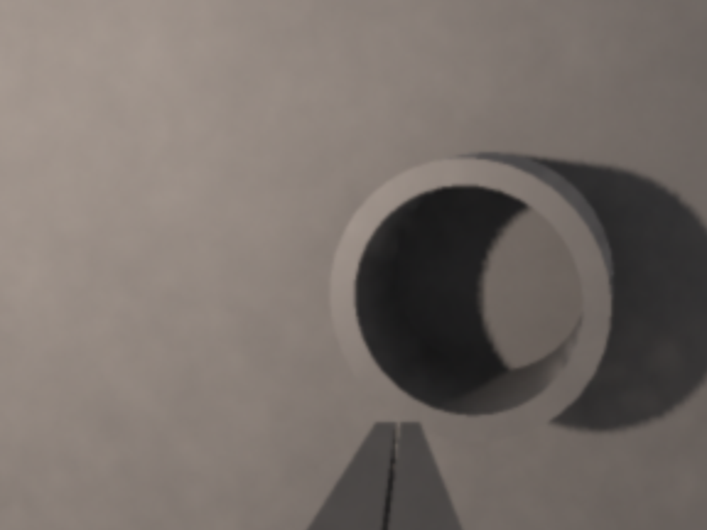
The vector from the surface at <627, 175> to the surface at <234, 283> has a length of 16.5 centimeters.
The distance between the lens and the surface at <551, 258> is 29.7 centimeters.
The surface at <551, 258> and the surface at <249, 126> are 13.2 centimeters apart.
The surface at <627, 175> appears at a camera distance of 28.2 centimeters.
